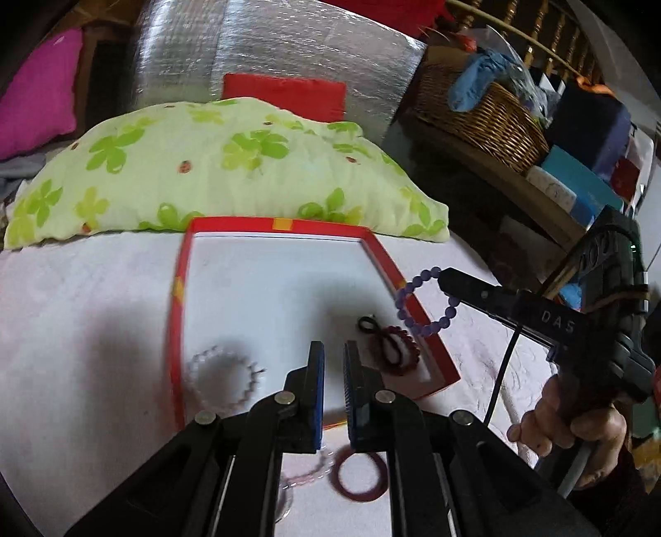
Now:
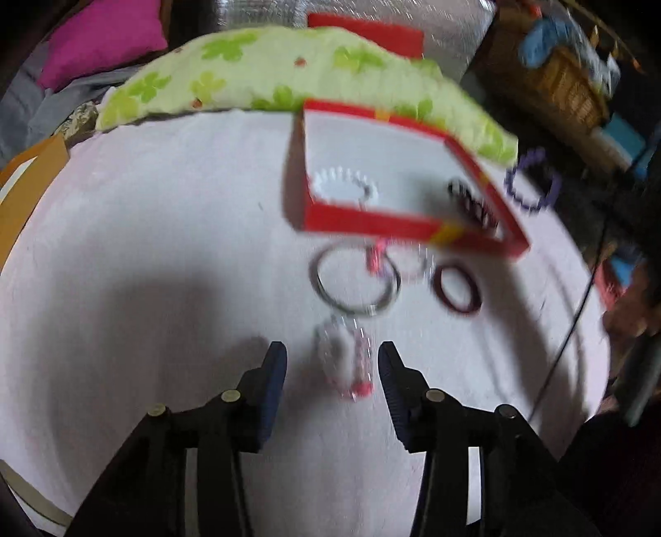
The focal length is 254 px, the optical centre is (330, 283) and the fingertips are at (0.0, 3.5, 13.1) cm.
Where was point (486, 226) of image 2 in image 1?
[406, 362]
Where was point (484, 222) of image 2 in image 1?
[403, 358]
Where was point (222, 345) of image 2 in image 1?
out of view
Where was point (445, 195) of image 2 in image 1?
[353, 336]
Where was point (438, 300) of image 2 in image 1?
[337, 494]
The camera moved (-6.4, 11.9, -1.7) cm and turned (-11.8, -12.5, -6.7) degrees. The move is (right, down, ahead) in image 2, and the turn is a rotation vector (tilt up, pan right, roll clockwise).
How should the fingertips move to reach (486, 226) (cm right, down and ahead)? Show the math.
Match in image 1: (406, 362)
Lens distortion: too large to triangulate
Estimated depth ≈ 25.7 cm
Right of the camera ≈ 18.8 cm
Down from the camera ≈ -6.9 cm
Offset = (right, down, depth) − fingertips = (18.8, -6.9, 25.7) − (0.0, 3.5, 13.1) = (18.8, -10.4, 12.6) cm
If I closed now, would that point be between the fingertips? no
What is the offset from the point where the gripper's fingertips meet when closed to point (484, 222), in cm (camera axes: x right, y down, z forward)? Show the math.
Match in image 1: (403, 358)
Lens distortion: too large to triangulate
Estimated depth ≈ 25.5 cm
Right of the camera ≈ 18.3 cm
Down from the camera ≈ -7.3 cm
Offset = (right, down, depth) − fingertips = (18.3, -7.3, 25.5) − (0.0, 3.5, 13.1) = (18.3, -10.8, 12.4) cm
If I closed now, would that point be between the fingertips? no
